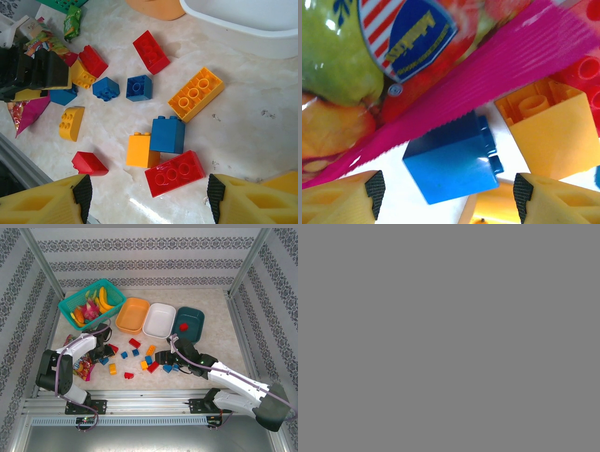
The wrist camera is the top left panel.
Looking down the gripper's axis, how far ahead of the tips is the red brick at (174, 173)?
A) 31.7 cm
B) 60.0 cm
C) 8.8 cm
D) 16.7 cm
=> C) 8.8 cm
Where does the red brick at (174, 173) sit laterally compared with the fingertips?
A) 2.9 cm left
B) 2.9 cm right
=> B) 2.9 cm right
